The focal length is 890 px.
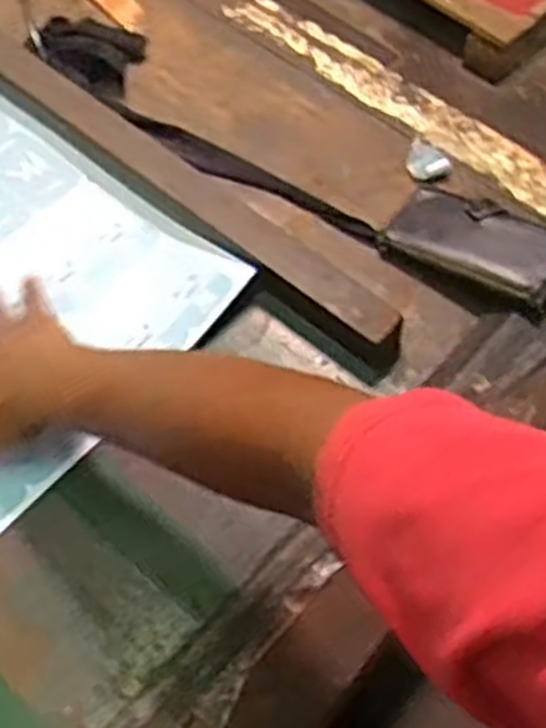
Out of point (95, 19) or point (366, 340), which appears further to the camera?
point (95, 19)

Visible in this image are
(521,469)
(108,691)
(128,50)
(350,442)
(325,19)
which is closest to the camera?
(521,469)

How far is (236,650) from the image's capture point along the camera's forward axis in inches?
23.70

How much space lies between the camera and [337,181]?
81.3 cm

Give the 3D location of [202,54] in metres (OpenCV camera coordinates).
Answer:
(-0.070, -0.312, 0.891)

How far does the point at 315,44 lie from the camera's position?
912 millimetres

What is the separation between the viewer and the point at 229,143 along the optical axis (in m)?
0.843

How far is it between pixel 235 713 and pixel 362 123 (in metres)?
0.527

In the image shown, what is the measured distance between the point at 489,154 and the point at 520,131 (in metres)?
1.222

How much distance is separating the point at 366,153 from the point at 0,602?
0.480 m

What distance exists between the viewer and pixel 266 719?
0.585 meters

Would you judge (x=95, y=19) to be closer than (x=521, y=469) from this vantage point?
No

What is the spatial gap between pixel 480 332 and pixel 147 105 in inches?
16.18

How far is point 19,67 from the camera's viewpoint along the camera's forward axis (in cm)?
84.7

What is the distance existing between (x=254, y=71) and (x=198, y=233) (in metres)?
0.226

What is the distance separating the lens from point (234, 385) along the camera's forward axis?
47.8cm

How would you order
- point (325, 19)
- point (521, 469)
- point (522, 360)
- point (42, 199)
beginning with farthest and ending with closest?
point (325, 19) > point (42, 199) > point (522, 360) > point (521, 469)

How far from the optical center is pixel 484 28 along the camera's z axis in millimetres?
1874

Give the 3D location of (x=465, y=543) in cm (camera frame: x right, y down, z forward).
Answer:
(6.9, 6.3, 31.6)

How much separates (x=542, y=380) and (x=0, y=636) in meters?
0.424

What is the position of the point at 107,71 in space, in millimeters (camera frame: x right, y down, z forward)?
(-156, -279, 856)

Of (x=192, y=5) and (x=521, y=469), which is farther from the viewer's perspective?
(x=192, y=5)

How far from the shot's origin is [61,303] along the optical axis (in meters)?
0.746
